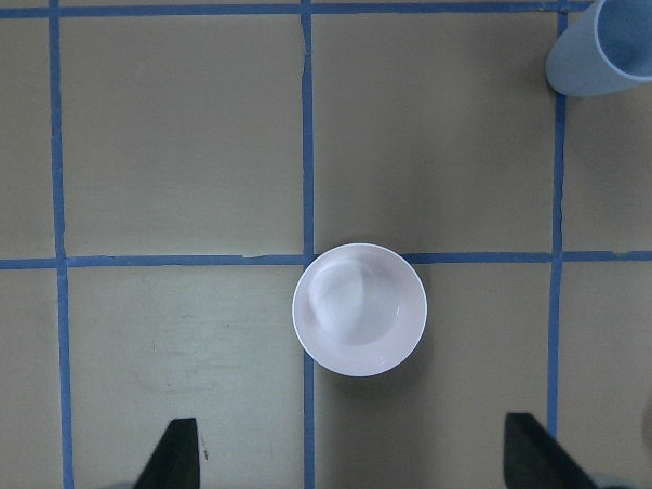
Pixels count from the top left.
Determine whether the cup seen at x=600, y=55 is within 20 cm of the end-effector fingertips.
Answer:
no
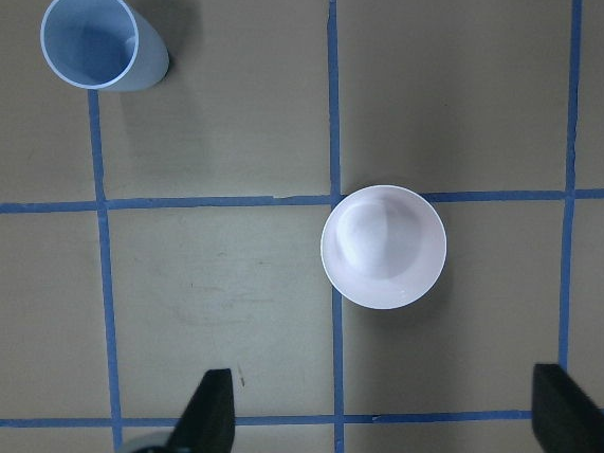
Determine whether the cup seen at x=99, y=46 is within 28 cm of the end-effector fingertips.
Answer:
no
